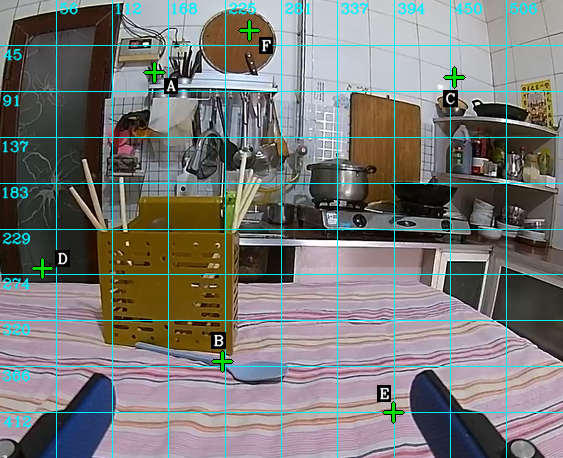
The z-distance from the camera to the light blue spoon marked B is 0.33 m.
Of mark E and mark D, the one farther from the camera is mark D.
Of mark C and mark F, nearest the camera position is mark F.
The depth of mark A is 1.52 m.
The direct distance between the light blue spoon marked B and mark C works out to 2.25 m.
